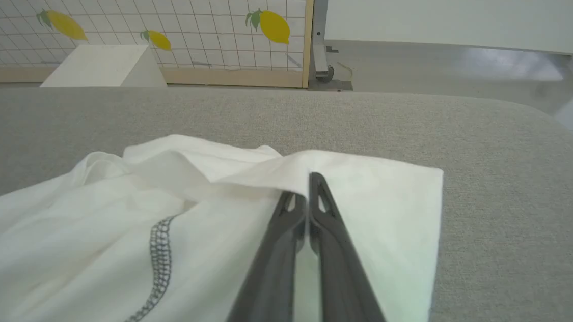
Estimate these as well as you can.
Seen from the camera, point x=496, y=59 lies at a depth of 939 mm.
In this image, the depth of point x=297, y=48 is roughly 713 mm.
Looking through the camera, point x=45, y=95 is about 277 mm away.
